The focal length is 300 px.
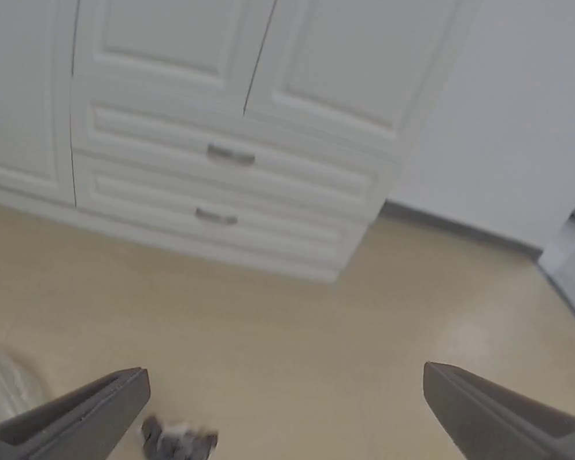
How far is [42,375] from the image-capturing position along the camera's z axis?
1.476 feet

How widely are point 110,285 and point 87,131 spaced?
37.7cm

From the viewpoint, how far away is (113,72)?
0.528 m

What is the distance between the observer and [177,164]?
2.176 feet

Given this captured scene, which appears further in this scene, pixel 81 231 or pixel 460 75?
pixel 460 75

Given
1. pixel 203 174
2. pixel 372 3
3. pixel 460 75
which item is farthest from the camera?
pixel 460 75

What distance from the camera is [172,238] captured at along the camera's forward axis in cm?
81.2

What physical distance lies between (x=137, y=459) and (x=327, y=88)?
79.0cm

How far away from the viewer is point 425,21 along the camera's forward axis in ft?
1.631

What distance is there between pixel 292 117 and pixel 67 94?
0.519 meters

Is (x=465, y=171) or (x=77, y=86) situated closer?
(x=77, y=86)

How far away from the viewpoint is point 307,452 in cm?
51.5

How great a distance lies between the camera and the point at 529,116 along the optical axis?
1.131 metres

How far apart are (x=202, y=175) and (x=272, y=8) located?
390 mm

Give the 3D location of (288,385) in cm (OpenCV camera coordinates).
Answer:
(0.4, 34.4, 62.7)

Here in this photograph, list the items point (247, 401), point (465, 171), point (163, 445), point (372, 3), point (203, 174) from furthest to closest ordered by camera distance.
point (465, 171), point (203, 174), point (247, 401), point (372, 3), point (163, 445)

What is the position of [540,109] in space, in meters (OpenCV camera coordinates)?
(1.204, -0.564, 1.108)

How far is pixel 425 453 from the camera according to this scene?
0.562 m

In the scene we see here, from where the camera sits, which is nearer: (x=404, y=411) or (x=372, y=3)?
(x=372, y=3)

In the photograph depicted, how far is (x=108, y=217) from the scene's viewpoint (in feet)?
2.505

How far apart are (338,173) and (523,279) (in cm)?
148.7

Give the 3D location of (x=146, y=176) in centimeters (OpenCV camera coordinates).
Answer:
(-34.3, -12.9, 68.3)

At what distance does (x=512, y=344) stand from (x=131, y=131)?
1.435m
